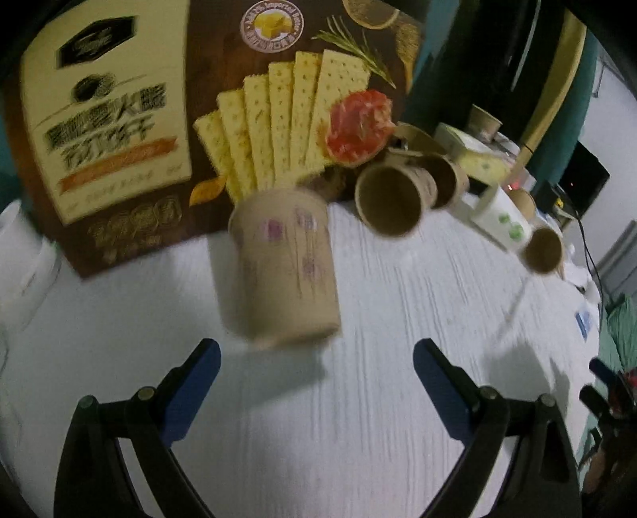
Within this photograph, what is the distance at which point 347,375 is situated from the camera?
0.501ft

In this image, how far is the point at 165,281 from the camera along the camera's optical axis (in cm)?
16.7

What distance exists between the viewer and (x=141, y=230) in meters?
0.155

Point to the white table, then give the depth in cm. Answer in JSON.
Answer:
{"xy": [358, 418], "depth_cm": 13.6}

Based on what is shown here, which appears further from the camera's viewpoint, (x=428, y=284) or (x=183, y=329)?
(x=428, y=284)

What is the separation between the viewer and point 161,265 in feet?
0.571

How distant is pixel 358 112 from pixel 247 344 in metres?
0.203

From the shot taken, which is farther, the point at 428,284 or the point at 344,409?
the point at 428,284

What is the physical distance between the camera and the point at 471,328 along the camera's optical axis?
19.1cm

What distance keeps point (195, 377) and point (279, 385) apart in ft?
0.229

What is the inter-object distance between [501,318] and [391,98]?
0.248 meters

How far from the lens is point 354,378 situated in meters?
0.152

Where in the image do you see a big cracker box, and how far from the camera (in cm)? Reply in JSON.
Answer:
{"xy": [159, 120], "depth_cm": 10.4}

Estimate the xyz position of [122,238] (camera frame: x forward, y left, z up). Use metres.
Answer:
(0.147, 0.153, 0.027)

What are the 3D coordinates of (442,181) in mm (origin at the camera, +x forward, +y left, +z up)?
(252, -152, 109)

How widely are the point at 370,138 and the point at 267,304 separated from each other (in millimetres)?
182

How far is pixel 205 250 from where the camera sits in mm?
193

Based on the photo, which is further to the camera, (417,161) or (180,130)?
(417,161)

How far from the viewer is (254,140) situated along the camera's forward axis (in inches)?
6.04
